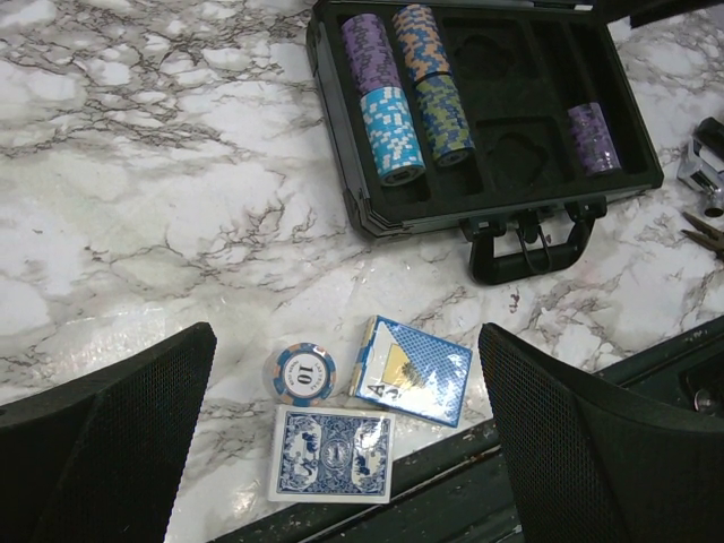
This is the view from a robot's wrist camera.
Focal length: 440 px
Tell me which of the surface at 127,196 and the surface at 543,299 is more distant from the lens. Reply in plain English.
=> Farther: the surface at 543,299
Need to know the nearer one: the surface at 246,169 or the surface at 630,501. Reply in plain English.
=> The surface at 630,501, I think.
Camera-to-surface at 241,257 range? No need to be exact. Reply in plain English.
=> 35 cm from the camera.
How much distance separates the camera from the surface at 542,310? No need to be exact. Reply in plain English.
=> Roughly 43 cm.
Compute the depth of the surface at 404,33 in camera coordinates. No need to be exact. Reply in plain English.
=> Approximately 38 cm.
